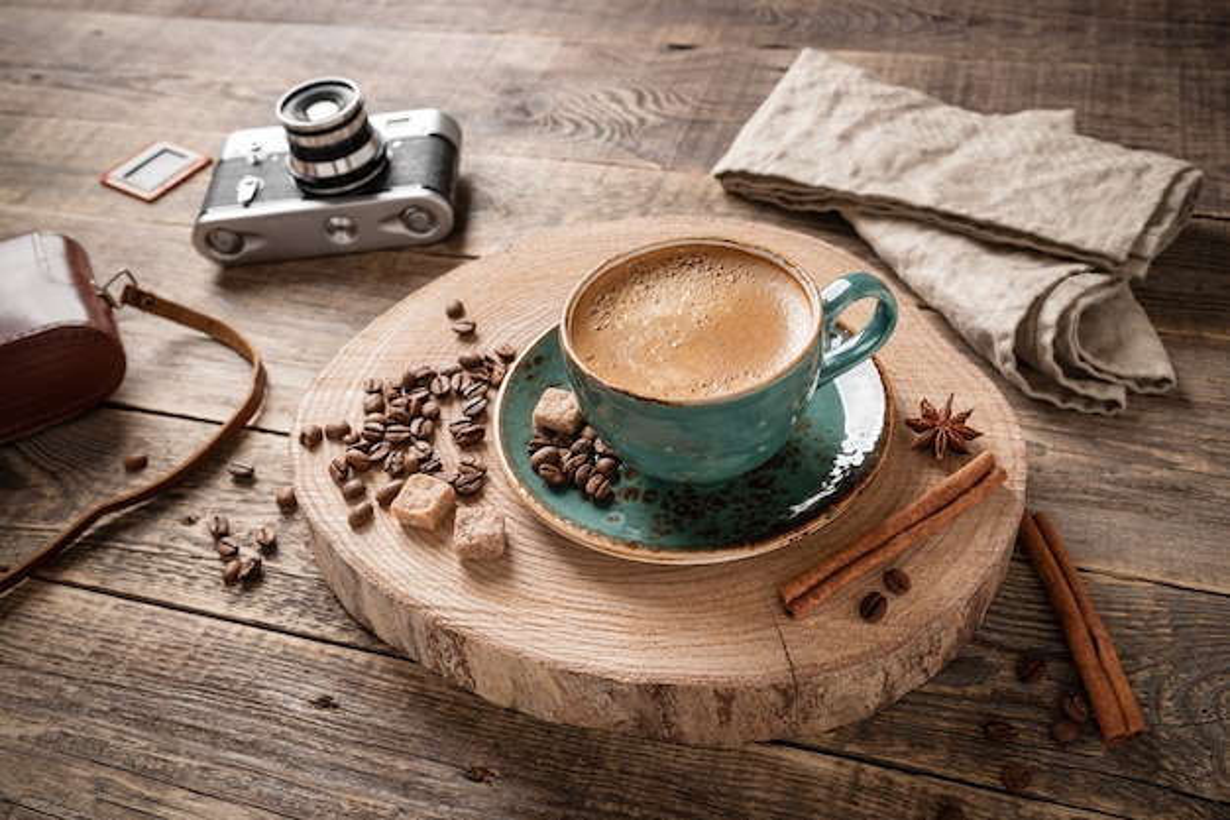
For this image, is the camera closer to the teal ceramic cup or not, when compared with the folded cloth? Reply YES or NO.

YES

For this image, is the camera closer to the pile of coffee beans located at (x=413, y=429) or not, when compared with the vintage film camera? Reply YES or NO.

YES

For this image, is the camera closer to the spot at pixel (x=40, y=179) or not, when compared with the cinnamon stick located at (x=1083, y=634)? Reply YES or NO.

NO

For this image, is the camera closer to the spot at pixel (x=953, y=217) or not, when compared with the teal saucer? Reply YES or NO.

NO

